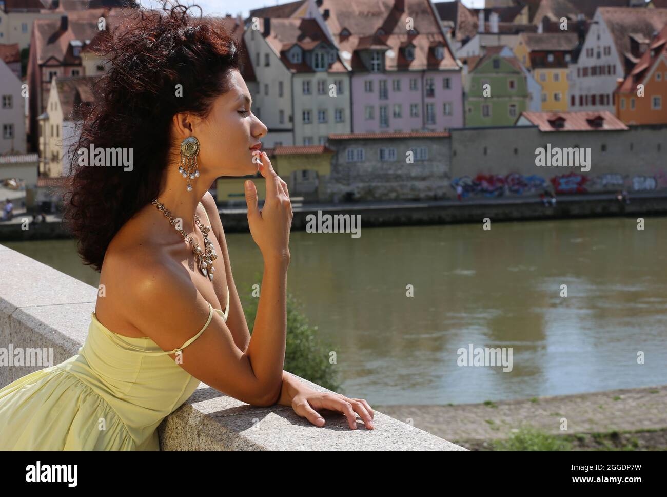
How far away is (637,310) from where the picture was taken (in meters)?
18.1

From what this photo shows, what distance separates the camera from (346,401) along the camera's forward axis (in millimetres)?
2098

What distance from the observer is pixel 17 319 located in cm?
310

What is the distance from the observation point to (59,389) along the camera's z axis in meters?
2.09

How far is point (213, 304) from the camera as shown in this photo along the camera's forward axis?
2.18 metres

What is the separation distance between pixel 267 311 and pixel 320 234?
31142mm

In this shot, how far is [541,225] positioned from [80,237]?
1343 inches

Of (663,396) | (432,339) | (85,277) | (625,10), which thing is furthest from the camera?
(625,10)

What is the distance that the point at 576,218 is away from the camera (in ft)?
122

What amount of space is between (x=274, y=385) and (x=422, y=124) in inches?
1679

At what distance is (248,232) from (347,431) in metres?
32.8

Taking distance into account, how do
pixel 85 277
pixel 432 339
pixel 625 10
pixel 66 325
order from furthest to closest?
pixel 625 10 → pixel 85 277 → pixel 432 339 → pixel 66 325

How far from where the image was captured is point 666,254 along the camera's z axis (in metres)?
26.3

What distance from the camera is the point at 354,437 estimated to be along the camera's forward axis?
77.1 inches

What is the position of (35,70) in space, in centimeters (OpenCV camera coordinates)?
(-1371, -819, 4478)

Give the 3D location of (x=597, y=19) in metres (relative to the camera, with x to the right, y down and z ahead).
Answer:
(14.45, -12.52, 53.25)

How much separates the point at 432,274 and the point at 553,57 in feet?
122

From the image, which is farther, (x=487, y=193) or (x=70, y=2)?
(x=70, y=2)

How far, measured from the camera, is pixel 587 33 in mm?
56281

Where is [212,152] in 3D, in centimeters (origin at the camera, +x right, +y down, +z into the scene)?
(-27, -21, 217)

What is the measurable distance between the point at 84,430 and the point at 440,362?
12.0 metres

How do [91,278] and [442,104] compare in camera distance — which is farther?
[442,104]

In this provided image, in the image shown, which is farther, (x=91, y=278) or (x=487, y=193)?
(x=487, y=193)
